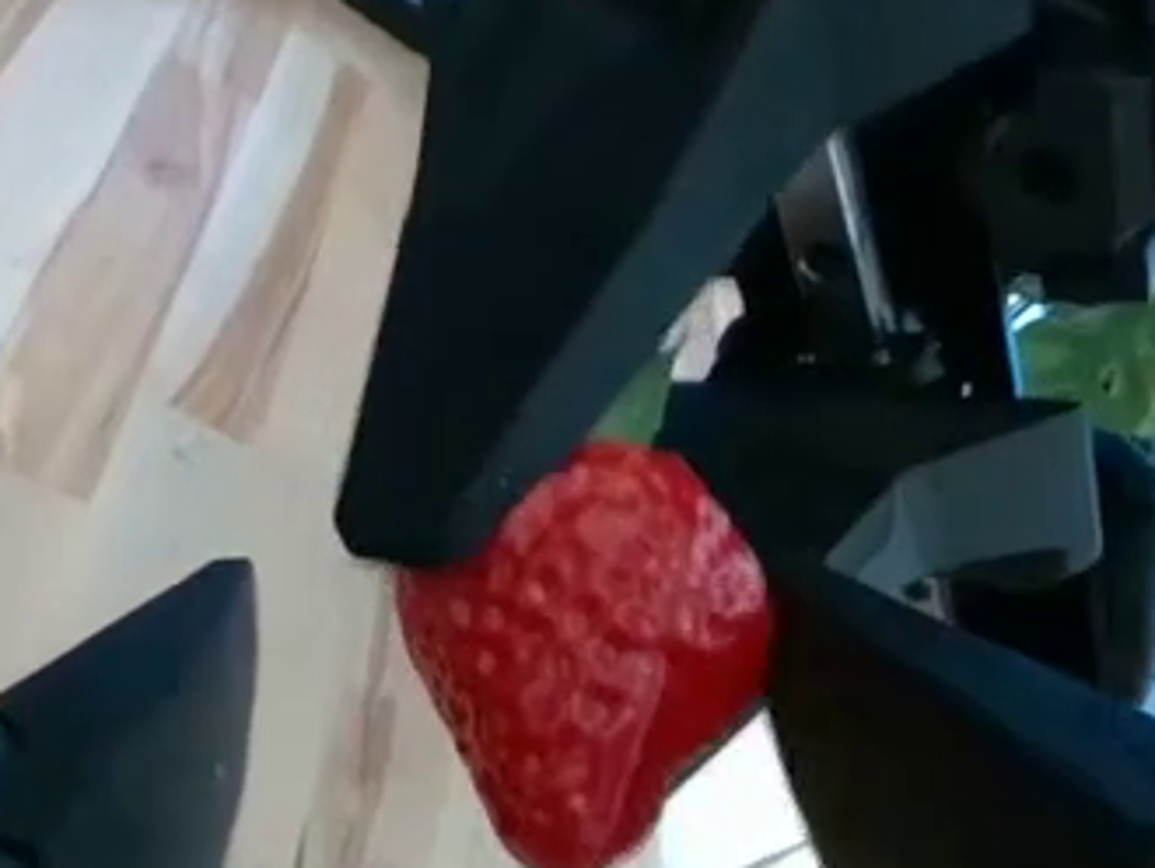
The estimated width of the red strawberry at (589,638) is 2.9 centimeters.
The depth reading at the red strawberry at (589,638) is 8.4 centimeters.
